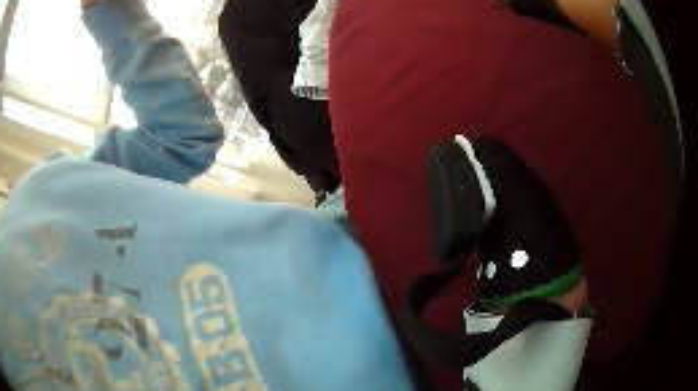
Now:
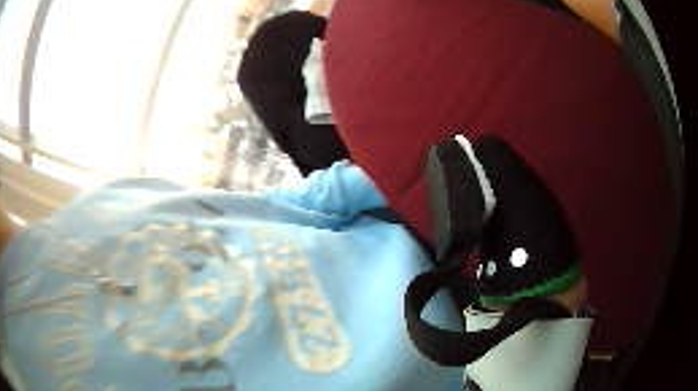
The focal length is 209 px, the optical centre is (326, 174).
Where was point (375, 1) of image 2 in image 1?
out of view
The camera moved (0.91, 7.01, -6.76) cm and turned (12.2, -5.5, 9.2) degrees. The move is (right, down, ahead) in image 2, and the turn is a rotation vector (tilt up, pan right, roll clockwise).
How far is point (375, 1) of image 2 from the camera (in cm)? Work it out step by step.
In image 1: out of view, so can't triangulate
Estimated depth ≈ 22.3 cm
